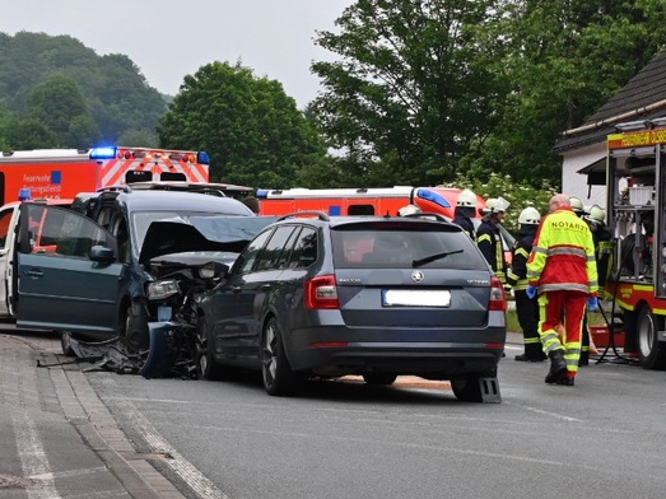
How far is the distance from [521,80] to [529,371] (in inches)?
1623

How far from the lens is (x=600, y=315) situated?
22.8 m

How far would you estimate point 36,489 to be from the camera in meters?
9.13

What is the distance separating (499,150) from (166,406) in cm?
5245

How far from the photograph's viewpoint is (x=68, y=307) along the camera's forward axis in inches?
825

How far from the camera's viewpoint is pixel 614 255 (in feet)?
74.1

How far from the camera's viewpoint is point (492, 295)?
602 inches

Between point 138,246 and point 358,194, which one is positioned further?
point 358,194

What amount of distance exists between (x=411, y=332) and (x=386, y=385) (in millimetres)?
2555

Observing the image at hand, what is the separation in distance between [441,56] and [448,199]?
47894 mm

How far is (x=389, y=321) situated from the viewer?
15.0 meters

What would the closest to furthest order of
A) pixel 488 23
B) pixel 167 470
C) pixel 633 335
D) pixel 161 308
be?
pixel 167 470
pixel 161 308
pixel 633 335
pixel 488 23

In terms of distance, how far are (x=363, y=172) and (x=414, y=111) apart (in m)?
3.48

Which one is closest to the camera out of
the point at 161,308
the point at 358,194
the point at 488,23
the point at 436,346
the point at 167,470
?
the point at 167,470

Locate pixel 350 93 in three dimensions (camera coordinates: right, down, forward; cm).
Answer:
(74, -656, 7706)

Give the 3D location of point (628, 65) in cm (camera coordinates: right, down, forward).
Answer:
(927, -578, 5791)

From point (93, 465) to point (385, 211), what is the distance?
20743 millimetres

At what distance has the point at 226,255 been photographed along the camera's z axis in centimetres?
1944

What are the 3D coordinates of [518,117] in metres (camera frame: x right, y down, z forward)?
(6.40, -4.54, 63.37)

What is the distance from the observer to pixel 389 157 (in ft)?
251

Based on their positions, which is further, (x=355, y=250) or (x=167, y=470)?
(x=355, y=250)

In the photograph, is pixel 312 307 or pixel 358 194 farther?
pixel 358 194

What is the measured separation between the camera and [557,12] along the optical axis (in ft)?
212
